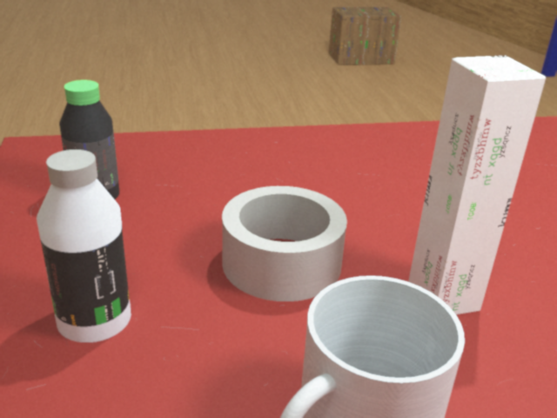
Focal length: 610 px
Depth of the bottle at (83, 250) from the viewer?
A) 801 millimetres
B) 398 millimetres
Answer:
B
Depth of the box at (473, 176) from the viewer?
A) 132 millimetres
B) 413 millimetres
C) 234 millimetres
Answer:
B
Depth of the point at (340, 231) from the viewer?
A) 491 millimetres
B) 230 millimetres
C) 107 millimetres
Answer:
A
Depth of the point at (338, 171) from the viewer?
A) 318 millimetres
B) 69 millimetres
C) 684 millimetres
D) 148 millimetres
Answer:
C
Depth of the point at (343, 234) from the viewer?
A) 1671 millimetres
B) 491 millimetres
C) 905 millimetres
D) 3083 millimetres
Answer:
B
